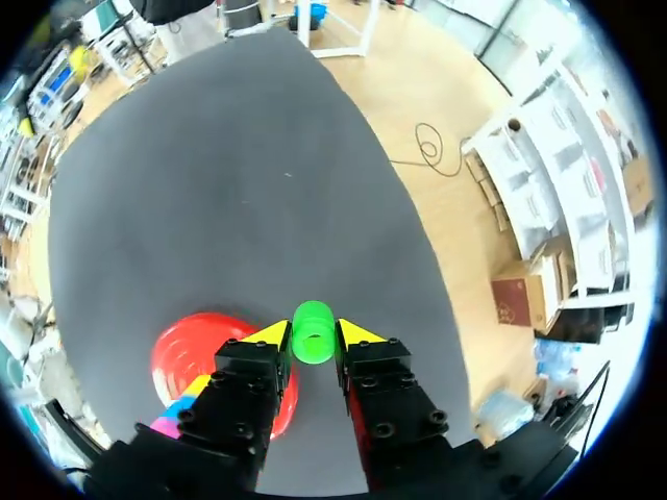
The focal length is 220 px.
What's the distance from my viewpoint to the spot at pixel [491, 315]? 97.6 centimetres.
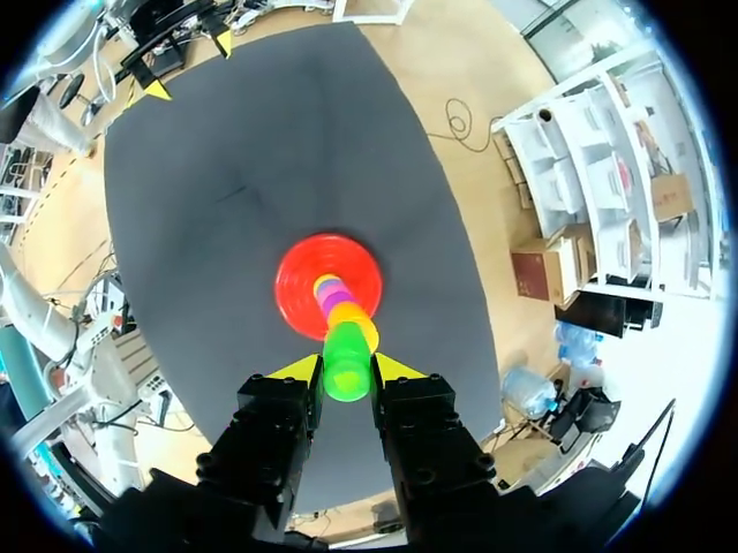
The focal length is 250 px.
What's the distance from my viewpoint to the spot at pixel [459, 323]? 44.0 centimetres.
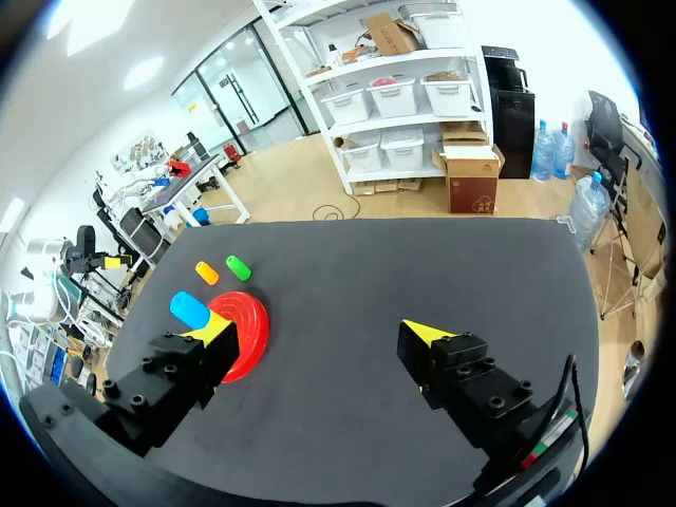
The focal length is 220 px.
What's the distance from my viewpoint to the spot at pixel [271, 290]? 39.7 centimetres.
